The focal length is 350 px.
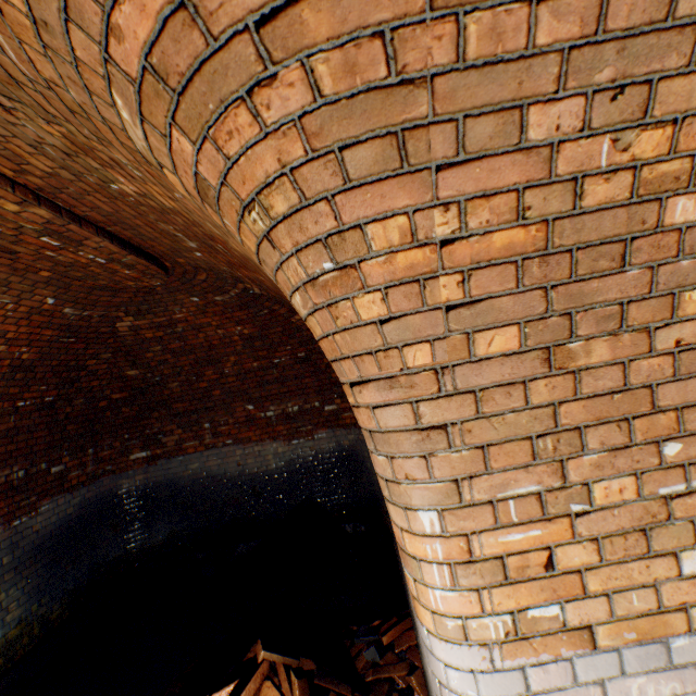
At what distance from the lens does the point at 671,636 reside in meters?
1.13

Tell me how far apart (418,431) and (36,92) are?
5.77 feet

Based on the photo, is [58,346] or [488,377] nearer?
[488,377]

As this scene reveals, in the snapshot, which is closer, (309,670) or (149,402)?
(309,670)

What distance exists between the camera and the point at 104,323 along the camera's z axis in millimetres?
4824

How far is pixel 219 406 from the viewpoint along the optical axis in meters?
6.10

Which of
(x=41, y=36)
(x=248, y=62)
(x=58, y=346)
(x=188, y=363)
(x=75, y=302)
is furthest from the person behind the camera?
(x=188, y=363)

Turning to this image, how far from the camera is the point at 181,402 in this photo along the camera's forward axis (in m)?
6.07

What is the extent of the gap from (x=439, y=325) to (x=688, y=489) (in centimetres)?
99

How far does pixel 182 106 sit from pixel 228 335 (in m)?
4.93

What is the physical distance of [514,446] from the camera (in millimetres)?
1112

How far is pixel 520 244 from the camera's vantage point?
0.97 meters

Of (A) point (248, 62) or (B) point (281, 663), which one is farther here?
(B) point (281, 663)

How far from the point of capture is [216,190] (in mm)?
1085

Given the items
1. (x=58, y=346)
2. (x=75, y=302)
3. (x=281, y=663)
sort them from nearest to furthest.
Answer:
(x=281, y=663)
(x=75, y=302)
(x=58, y=346)

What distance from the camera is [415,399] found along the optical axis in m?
1.10

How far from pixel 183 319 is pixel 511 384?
515 centimetres

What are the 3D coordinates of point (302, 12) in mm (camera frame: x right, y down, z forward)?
(-94, -695, 721)

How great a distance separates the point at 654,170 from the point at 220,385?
19.8ft

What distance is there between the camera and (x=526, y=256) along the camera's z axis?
0.98 meters

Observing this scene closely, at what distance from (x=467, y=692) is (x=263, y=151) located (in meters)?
1.79

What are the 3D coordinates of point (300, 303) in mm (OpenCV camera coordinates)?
(-165, -154, 1216)

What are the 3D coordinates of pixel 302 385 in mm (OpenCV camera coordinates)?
(-789, 656, 6082)
